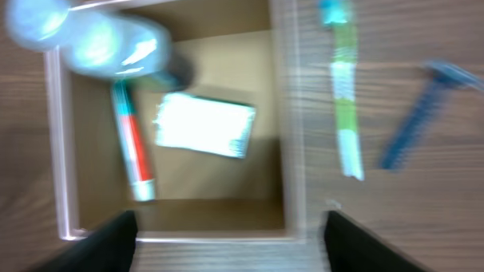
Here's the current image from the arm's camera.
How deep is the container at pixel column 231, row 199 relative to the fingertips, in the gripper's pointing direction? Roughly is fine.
16 centimetres more.

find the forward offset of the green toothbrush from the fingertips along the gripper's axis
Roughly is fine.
Roughly 22 centimetres ahead of the tips.

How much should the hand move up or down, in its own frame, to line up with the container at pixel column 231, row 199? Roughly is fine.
Move the gripper 12 centimetres down.

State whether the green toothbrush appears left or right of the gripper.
Right.

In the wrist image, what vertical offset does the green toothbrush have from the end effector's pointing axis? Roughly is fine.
About 8 centimetres up.

